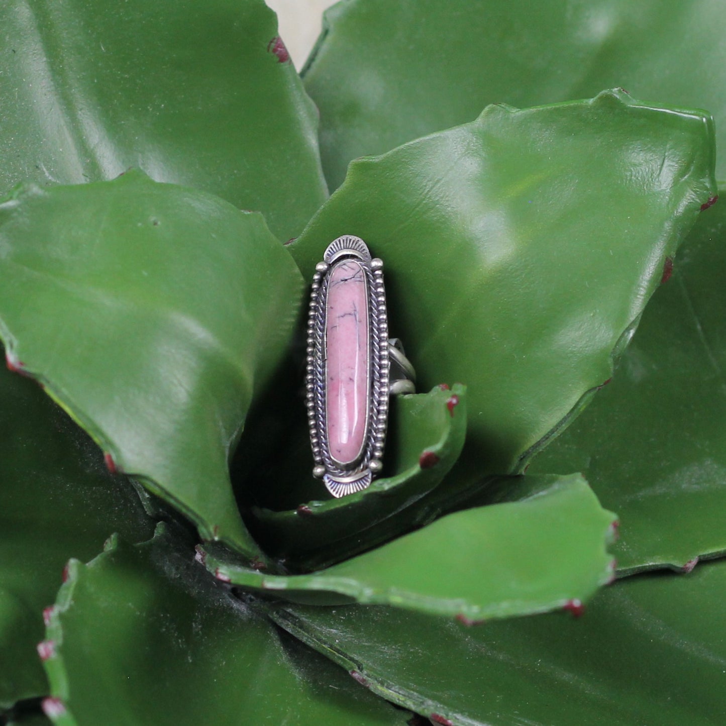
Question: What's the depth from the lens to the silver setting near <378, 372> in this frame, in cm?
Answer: 22.1 cm

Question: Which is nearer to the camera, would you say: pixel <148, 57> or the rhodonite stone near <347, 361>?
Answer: The rhodonite stone near <347, 361>

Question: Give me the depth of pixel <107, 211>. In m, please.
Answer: 0.201 m

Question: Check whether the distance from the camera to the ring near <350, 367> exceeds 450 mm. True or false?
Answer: False

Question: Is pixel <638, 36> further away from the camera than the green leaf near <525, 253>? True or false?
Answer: True

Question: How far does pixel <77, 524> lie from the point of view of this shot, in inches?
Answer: 9.1 in

